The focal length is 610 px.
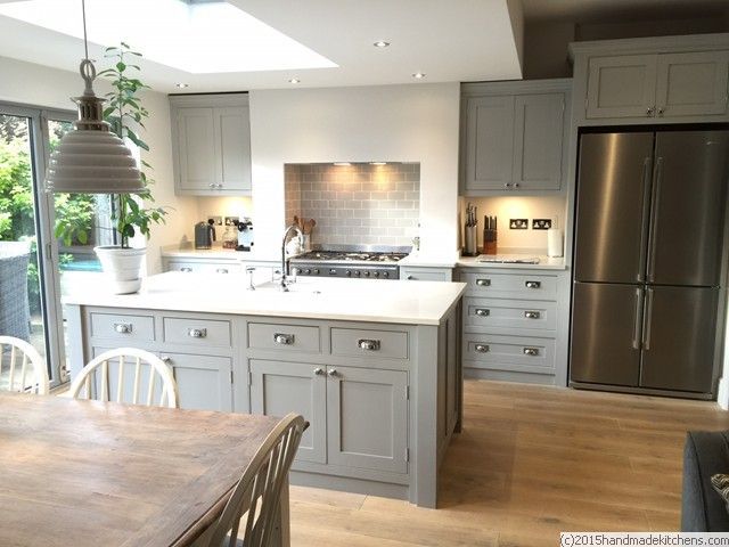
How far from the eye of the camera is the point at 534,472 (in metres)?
3.26

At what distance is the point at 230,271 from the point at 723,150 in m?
3.92

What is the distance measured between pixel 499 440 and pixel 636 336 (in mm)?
1445

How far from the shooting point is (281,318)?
2979mm

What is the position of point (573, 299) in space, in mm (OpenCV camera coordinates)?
(1542, 189, 4484)

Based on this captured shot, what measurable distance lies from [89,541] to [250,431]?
0.64 m

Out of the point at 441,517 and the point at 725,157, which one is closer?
the point at 441,517

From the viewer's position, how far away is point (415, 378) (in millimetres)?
2830

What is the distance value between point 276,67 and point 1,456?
345 centimetres

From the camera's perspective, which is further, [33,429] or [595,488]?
[595,488]

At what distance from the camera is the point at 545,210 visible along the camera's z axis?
5.19 meters

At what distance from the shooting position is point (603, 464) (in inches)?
132

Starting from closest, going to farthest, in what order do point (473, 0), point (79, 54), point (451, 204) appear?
point (473, 0) → point (79, 54) → point (451, 204)

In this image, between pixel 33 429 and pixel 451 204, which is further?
pixel 451 204

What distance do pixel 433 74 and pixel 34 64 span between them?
280 centimetres

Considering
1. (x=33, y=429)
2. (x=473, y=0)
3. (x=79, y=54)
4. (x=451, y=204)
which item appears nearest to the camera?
(x=33, y=429)

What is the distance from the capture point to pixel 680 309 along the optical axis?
4.26 metres

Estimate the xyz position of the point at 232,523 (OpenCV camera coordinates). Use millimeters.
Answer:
(-287, 546, 1327)

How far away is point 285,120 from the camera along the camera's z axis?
525 cm

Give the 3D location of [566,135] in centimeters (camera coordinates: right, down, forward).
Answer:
(155, -106, 465)

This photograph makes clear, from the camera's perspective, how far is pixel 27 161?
14.0 feet

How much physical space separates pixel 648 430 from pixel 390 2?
297 cm

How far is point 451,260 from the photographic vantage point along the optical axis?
4820 mm
